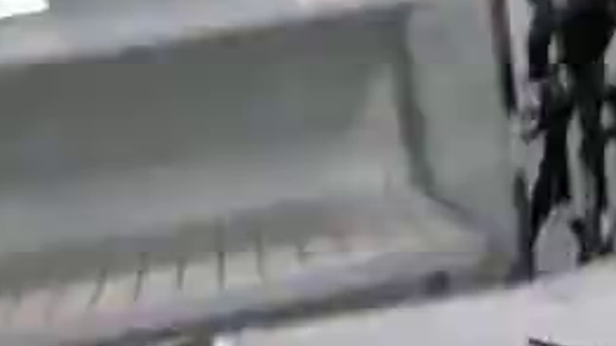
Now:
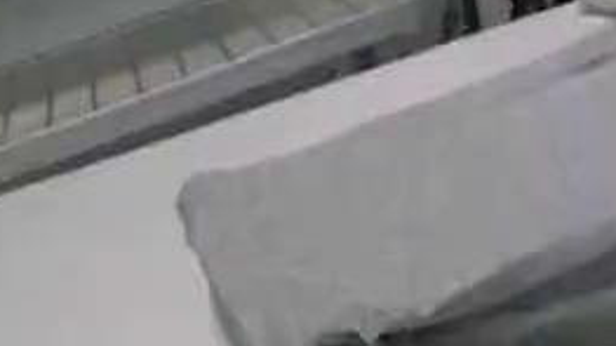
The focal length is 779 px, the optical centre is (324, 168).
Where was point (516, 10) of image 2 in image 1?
[582, 253]
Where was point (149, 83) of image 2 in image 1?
[230, 272]
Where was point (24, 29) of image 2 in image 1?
[135, 206]
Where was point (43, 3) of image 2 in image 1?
[156, 186]
